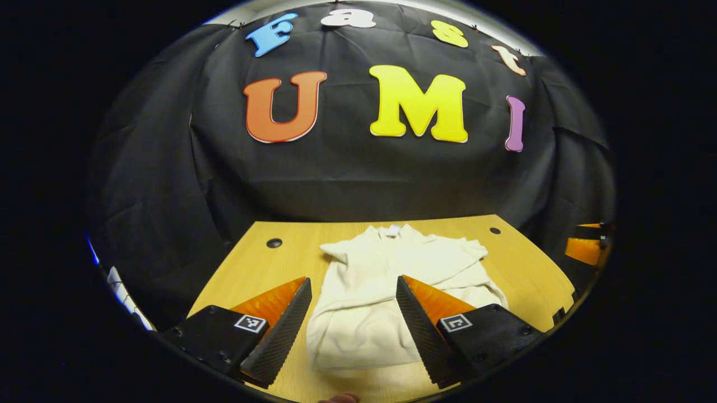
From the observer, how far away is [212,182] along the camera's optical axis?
557 millimetres

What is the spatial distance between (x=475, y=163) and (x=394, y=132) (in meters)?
0.339

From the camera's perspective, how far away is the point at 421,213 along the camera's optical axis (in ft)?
2.143

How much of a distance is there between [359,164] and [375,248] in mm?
302

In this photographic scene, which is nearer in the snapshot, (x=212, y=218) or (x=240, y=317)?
(x=240, y=317)

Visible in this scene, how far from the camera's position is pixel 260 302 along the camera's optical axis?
89mm

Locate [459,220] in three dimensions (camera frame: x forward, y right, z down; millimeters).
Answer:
(668, 430, 68)

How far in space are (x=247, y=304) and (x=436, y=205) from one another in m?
0.673

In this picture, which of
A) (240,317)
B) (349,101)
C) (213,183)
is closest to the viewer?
(240,317)

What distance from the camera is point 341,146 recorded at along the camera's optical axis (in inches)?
21.32

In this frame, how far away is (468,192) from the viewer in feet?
2.019

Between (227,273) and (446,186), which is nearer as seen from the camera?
(227,273)

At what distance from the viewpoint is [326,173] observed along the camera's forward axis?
0.578 m

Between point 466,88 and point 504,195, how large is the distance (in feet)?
1.829

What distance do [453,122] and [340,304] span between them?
68.7cm

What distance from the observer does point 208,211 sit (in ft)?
1.868

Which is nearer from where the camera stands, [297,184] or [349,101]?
[349,101]

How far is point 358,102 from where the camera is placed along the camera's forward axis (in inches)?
18.85

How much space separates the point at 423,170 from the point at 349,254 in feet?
1.308

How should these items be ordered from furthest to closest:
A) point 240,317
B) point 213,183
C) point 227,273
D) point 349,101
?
1. point 213,183
2. point 349,101
3. point 227,273
4. point 240,317

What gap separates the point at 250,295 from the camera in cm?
30.8

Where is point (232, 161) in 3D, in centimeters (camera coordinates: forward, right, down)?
(53.3, -46.9, -19.0)

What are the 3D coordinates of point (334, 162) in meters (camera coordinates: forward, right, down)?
(0.563, -0.076, -0.163)
